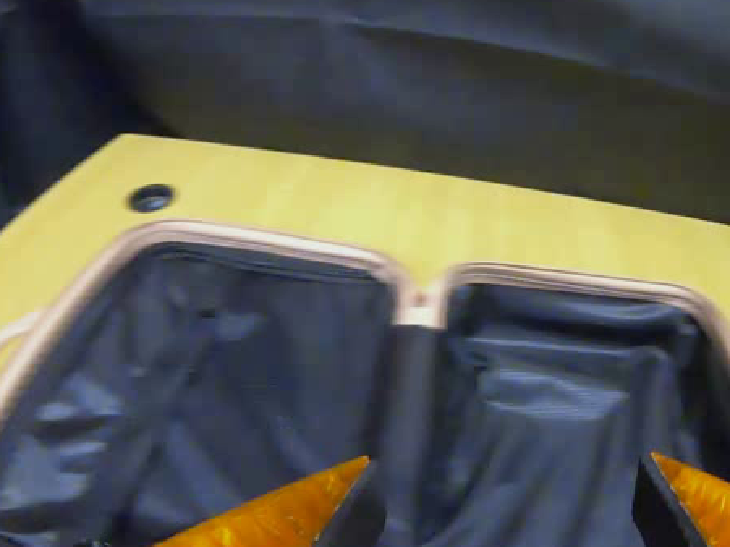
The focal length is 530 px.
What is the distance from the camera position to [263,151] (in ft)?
1.915

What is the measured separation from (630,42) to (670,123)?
11.5cm

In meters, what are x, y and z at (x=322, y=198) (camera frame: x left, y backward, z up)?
(0.046, -0.536, 0.088)

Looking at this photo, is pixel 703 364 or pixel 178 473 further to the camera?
pixel 703 364

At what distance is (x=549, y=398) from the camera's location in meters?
0.319

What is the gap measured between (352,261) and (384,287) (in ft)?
0.107

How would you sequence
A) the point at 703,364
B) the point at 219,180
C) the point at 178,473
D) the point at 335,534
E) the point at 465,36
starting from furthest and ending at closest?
the point at 219,180, the point at 465,36, the point at 703,364, the point at 178,473, the point at 335,534

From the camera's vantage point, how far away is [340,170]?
0.574 meters

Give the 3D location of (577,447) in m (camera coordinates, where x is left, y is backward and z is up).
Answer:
(-0.128, -0.289, -0.129)

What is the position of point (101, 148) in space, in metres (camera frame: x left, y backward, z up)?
(0.382, -0.631, 0.183)

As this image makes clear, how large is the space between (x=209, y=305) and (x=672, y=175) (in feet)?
1.642

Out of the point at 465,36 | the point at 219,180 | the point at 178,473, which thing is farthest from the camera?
the point at 219,180

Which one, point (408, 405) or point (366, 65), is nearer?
point (408, 405)

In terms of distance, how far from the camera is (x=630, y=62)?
16.43 inches

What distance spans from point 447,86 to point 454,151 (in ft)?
0.277

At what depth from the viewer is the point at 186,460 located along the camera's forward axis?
0.810 feet

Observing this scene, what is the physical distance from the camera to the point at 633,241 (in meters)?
0.497

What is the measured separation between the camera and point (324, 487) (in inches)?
5.01

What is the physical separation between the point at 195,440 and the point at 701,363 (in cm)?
33.9

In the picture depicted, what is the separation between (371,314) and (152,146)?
452mm

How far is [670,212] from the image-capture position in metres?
0.534

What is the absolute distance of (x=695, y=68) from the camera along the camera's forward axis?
0.398 metres

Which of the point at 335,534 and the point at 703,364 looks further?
the point at 703,364
